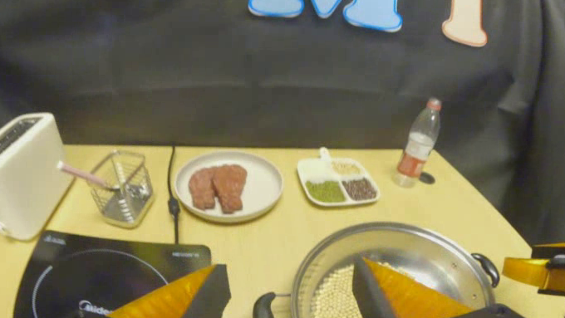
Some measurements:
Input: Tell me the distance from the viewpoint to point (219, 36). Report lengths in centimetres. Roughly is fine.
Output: Approx. 50 centimetres.
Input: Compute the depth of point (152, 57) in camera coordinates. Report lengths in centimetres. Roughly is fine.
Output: Approx. 50 centimetres.
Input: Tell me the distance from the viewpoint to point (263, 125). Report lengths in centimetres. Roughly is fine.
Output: Approx. 65 centimetres.
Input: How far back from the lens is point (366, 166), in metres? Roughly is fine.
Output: Approx. 0.65 metres.
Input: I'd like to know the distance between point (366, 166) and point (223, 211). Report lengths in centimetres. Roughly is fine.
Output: Approx. 38 centimetres.
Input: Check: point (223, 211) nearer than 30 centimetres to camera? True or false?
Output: False.
